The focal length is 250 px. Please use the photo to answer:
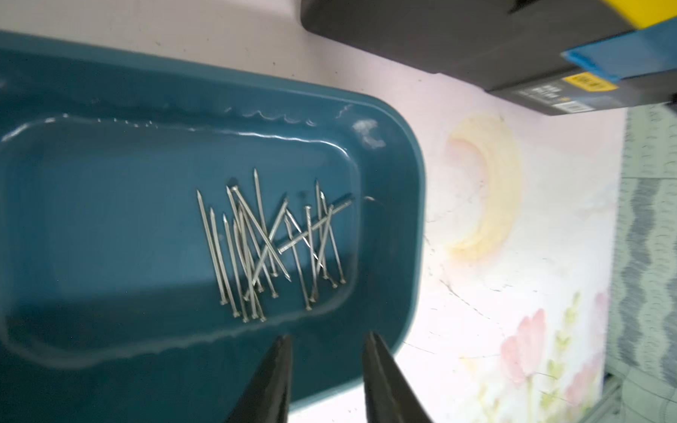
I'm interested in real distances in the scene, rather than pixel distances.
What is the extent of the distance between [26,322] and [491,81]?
367mm

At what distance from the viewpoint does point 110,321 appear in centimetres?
14.6

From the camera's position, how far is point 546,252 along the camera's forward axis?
1.193 ft

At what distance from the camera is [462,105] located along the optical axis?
10.04 inches

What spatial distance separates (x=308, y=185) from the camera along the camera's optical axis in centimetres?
19.0

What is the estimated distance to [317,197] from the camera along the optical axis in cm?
19.4

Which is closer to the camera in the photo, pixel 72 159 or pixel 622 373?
pixel 72 159

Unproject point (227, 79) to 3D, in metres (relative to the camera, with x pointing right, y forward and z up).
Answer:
(-0.046, 0.100, 0.051)

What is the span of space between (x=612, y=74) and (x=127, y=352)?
348 millimetres

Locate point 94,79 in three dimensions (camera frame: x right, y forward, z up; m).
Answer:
(-0.097, 0.094, 0.049)

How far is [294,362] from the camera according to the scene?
17.1 centimetres

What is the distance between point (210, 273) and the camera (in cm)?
16.8

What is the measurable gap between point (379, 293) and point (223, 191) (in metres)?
0.137

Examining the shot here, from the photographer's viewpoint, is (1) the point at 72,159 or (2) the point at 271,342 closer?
(1) the point at 72,159

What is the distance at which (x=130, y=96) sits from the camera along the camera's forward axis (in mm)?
111

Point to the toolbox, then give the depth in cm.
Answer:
[421, 33], 16.3 cm

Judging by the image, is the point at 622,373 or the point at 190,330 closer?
the point at 190,330

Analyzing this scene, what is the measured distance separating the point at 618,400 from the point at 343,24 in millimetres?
856
